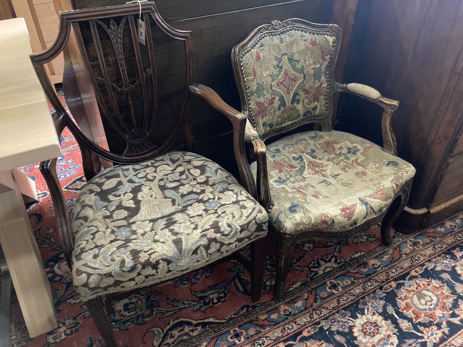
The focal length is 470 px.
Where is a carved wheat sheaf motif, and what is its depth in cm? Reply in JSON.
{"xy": [126, 81], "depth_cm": 144.0}
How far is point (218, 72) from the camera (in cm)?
165.8
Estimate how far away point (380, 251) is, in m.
1.76
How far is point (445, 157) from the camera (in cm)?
164.1
